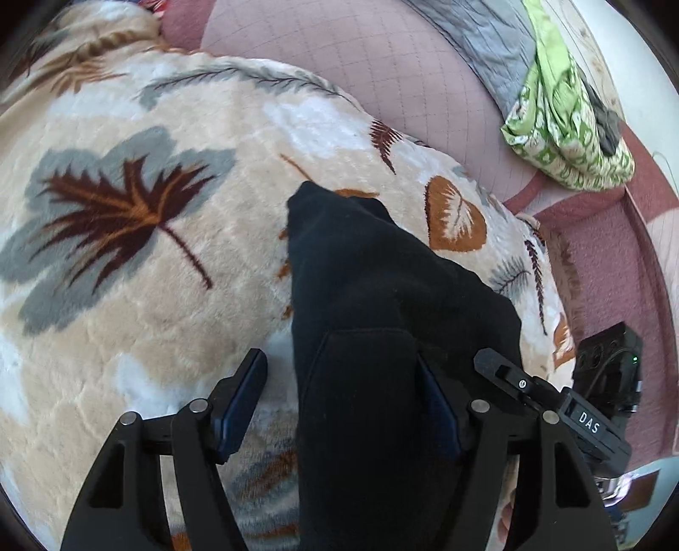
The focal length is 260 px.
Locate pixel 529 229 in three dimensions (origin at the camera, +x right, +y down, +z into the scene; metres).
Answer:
(0.447, -0.128, 0.479)

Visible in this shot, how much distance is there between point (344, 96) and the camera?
10.15 inches

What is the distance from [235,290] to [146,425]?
7.8cm

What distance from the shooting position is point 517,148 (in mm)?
293

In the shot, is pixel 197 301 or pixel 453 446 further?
pixel 197 301

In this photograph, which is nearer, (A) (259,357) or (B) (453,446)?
(B) (453,446)

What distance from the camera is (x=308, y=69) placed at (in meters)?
0.247

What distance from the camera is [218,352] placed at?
10.8 centimetres

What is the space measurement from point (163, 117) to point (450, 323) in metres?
0.230

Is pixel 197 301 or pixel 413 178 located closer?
pixel 197 301

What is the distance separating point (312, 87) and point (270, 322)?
257mm

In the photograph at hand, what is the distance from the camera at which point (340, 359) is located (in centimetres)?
8.3

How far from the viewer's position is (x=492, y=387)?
0.432 feet

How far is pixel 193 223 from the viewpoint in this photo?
0.121 meters

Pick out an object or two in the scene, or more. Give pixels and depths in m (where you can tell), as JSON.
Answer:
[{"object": "pink checked sheet", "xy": [382, 63], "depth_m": 0.245}, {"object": "green patterned cloth", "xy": [569, 126]}, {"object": "grey quilt", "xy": [487, 38]}, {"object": "cream fleece blanket", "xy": [148, 296], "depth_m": 0.097}]

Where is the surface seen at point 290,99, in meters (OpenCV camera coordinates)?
(-0.045, -0.177, 0.201)

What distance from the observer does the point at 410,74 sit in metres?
0.257

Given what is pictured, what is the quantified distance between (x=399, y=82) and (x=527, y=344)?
15.37 inches
